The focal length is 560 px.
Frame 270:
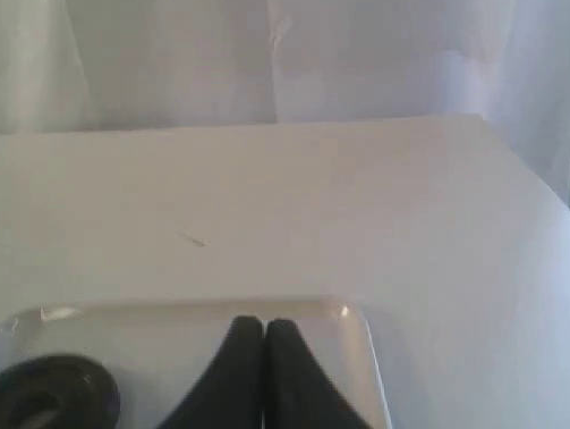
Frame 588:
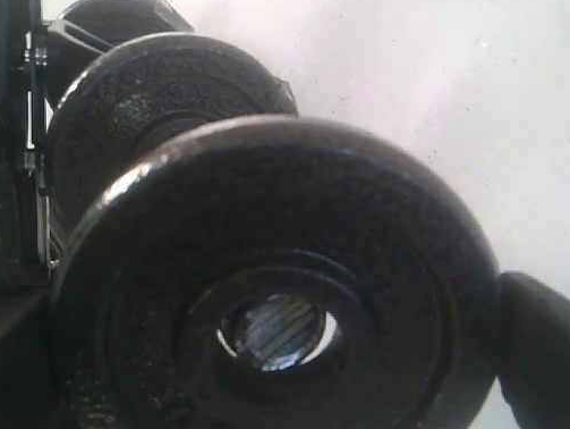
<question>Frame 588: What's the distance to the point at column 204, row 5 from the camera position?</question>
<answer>34.7 centimetres</answer>
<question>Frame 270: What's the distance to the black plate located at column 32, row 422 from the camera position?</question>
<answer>32.2 centimetres</answer>
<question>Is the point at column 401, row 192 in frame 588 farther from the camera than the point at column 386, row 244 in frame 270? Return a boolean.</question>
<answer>False</answer>
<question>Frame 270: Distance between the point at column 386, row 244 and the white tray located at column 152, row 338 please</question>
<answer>20.8 centimetres</answer>
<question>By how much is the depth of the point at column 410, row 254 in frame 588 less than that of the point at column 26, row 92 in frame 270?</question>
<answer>61.7 centimetres</answer>
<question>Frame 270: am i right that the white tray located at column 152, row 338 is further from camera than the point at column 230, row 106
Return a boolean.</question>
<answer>False</answer>
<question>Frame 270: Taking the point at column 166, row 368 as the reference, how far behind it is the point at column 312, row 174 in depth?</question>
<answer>23.8 centimetres</answer>
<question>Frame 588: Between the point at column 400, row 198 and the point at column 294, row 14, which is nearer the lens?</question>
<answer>The point at column 400, row 198</answer>
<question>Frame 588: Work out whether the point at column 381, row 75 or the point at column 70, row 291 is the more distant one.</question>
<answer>The point at column 381, row 75</answer>
